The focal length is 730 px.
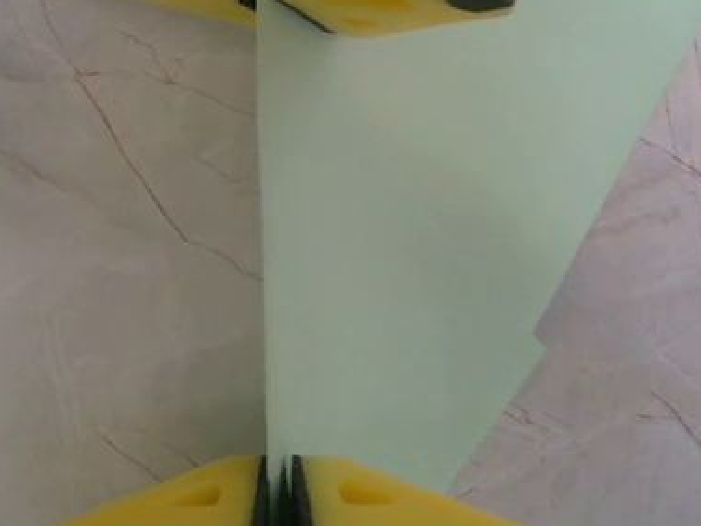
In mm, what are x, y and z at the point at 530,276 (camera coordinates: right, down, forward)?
(32, 2, 135)

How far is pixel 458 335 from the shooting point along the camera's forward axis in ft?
0.420

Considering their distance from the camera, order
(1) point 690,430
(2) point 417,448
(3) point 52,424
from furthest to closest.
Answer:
(1) point 690,430 > (2) point 417,448 > (3) point 52,424

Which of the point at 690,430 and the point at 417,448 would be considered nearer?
the point at 417,448

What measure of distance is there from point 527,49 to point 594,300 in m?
0.048

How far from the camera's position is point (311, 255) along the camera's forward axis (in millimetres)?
120

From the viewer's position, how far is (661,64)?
15.1cm

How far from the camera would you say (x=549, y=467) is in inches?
5.19

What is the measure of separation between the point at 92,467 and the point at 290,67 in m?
0.071

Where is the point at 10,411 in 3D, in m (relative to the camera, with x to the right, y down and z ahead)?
(-0.049, 0.021, 0.101)

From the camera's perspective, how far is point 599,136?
0.472 ft

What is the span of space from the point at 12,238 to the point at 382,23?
0.062 m

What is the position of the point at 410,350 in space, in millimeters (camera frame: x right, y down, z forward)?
(10, 14, 124)

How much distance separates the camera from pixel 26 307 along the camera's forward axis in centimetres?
10.3

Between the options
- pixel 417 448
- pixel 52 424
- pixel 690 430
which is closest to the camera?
pixel 52 424

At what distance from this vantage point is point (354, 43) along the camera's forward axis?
0.126 metres

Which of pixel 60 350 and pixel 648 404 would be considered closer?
pixel 60 350

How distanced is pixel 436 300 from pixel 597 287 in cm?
3.3

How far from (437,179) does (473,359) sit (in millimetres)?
32

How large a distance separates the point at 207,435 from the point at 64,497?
0.022 m

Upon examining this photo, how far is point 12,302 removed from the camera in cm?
10.2

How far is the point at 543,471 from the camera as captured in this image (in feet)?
0.431

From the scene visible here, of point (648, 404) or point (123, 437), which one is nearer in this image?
point (123, 437)
